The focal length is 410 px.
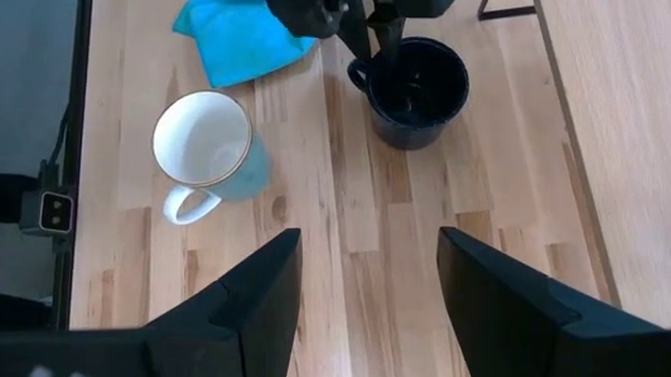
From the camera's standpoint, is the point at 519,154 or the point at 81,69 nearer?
the point at 519,154

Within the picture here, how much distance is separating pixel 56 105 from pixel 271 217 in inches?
57.81

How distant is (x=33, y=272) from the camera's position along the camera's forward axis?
1328 millimetres

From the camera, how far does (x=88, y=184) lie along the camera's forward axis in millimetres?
507

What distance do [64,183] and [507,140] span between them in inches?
21.46

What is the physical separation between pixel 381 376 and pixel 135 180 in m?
0.37

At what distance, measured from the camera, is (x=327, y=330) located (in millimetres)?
447

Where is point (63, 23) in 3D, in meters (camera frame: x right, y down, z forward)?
(-1.099, -0.668, 1.611)

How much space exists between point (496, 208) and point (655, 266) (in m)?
0.18

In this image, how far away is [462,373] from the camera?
42.8cm

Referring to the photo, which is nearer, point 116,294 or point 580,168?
point 580,168

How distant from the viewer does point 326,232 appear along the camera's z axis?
472 mm

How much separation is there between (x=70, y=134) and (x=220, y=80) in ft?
0.69

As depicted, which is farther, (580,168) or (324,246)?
(324,246)

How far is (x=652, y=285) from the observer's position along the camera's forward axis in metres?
0.29

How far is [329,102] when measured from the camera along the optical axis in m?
0.51

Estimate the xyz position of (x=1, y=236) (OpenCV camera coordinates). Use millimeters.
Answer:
(-1124, 161, 1367)

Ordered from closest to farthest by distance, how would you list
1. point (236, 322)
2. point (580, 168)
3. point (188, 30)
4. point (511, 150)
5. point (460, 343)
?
point (236, 322), point (460, 343), point (580, 168), point (511, 150), point (188, 30)

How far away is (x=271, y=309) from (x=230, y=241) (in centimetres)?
42.0

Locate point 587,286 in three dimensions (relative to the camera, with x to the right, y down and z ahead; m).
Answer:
(0.269, 0.105, 0.437)

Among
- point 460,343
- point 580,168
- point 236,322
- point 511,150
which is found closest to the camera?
point 236,322

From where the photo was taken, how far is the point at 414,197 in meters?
0.47

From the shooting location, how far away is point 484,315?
7.9 centimetres
